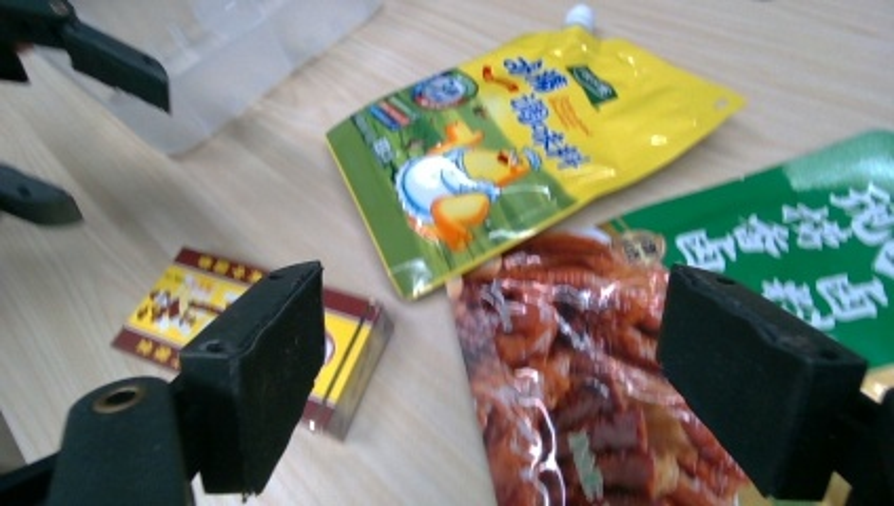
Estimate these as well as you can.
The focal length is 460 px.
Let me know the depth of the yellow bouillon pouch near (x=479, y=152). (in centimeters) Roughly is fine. 25cm.
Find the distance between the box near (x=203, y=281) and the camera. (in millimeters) 226mm.
